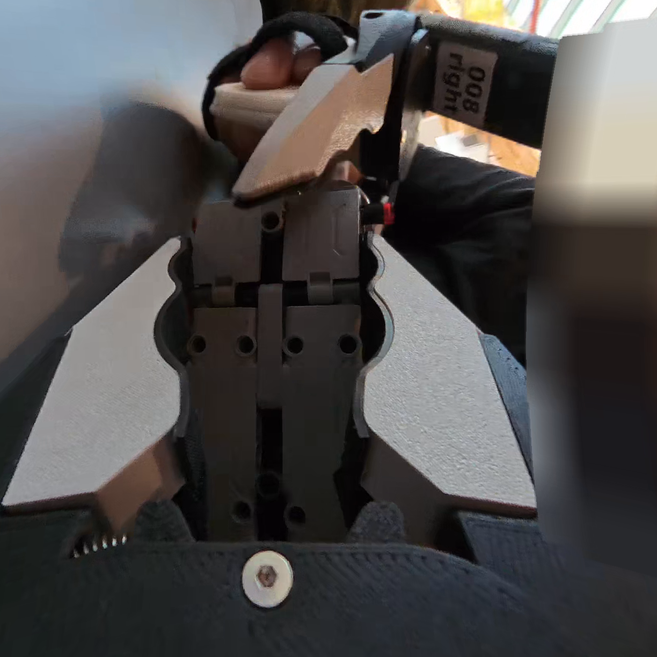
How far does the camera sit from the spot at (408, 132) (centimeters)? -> Approx. 20.9 cm.
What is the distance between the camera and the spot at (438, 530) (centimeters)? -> Approx. 7.0 cm.
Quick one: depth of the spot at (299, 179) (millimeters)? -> Approx. 120 mm.
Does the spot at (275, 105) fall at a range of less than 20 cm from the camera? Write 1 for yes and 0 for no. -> 1
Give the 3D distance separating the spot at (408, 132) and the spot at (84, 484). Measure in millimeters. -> Approx. 204 mm.
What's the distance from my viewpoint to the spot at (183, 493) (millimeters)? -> Approx. 116 mm.
